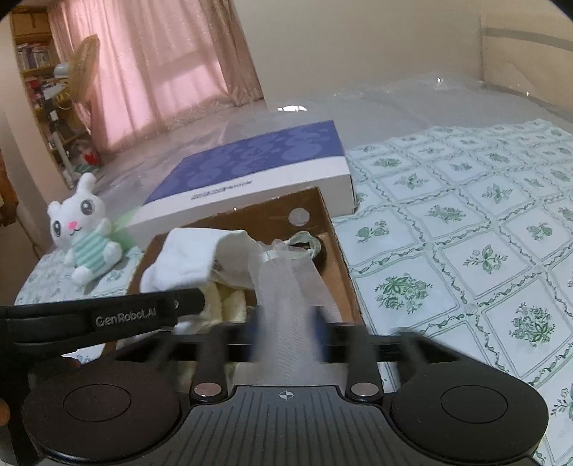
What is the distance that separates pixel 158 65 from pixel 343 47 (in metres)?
1.32

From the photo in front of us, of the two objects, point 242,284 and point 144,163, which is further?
point 144,163

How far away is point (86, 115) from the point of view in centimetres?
148.2

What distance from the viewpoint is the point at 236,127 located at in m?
0.91

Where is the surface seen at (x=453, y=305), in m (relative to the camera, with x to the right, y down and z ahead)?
(0.147, 0.050, 0.198)

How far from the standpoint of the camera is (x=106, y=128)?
1599mm

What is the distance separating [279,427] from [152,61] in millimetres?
2126

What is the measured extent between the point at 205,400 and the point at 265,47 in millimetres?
1217

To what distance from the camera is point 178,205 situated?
37.4 centimetres

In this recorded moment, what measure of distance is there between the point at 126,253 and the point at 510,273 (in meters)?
0.57

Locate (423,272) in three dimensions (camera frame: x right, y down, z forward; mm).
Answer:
(133, 24, 235)

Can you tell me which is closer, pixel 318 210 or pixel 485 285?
pixel 485 285

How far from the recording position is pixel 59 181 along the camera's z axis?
1288 millimetres

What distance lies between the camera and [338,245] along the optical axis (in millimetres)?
191

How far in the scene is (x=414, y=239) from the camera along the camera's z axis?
0.27m

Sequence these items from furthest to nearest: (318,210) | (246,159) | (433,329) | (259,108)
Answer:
(259,108)
(246,159)
(318,210)
(433,329)

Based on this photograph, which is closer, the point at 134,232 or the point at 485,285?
the point at 485,285

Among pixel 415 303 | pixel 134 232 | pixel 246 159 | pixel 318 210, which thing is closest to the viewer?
pixel 415 303

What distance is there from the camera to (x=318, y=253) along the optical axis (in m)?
0.28

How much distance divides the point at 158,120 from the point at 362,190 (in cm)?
185.6

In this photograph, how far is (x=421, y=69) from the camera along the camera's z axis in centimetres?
96.0

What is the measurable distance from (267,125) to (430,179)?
62.8 centimetres

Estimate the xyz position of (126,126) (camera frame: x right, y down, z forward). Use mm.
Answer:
(-1222, -938, 1647)
